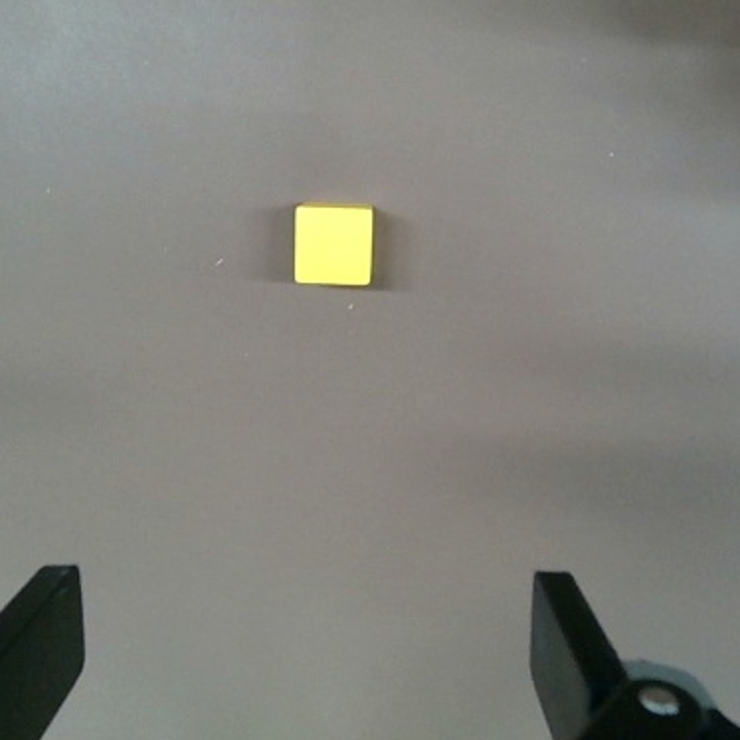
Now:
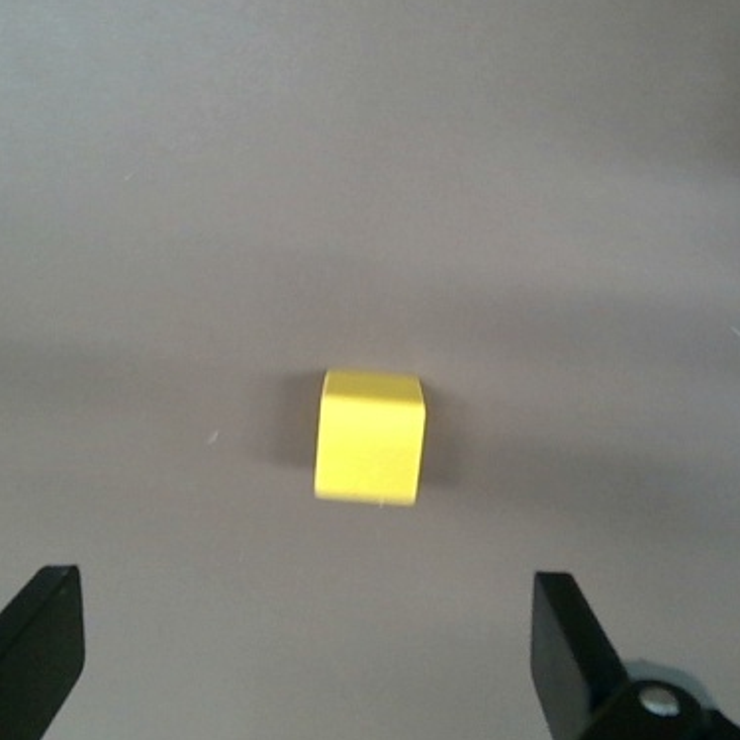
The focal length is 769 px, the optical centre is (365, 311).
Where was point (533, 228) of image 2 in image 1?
[451, 83]
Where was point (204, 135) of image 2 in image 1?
[201, 25]
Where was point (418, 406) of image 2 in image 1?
[367, 212]
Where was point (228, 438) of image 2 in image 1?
[229, 261]
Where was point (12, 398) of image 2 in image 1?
[65, 239]
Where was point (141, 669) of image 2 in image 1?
[171, 455]
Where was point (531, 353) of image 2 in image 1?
[456, 181]
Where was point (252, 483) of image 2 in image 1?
[249, 297]
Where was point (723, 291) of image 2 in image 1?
[601, 125]
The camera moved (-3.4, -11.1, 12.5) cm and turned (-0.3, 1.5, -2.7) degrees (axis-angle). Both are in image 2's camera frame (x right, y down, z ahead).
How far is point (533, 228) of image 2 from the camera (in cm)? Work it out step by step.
Same point in image 1: (451, 83)
Lens distortion: small
With the camera's turn undone = (451, 83) rotated by (0.3, -1.5, 2.7) degrees = (442, 83)
Disparity in y = 83 − 228 = -145 px
Pixels from centre = 83 − 311 = -228 px
Depth = (focal length × move down − pixels from centre × move ahead) ÷ disparity = (769 × (-11.1) − (-228) × 12.5) ÷ (-145) = (-8535.9 − (-2850)) ÷ (-145) = -5685.9 ÷ (-145) = 39.2 cm
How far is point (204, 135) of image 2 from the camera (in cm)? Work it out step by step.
Same point in image 1: (201, 25)
Lens distortion: small
With the camera's turn undone = (201, 25) rotated by (0.3, -1.5, 2.7) degrees = (193, 11)
Disparity in y = 11 − 135 = -124 px
Pixels from centre = 11 − 311 = -300 px
Depth = (focal length × move down − pixels from centre × move ahead) ÷ disparity = (769 × (-11.1) − (-300) × 12.5) ÷ (-124) = (-8535.9 − (-3750)) ÷ (-124) = -4785.9 ÷ (-124) = 38.6 cm
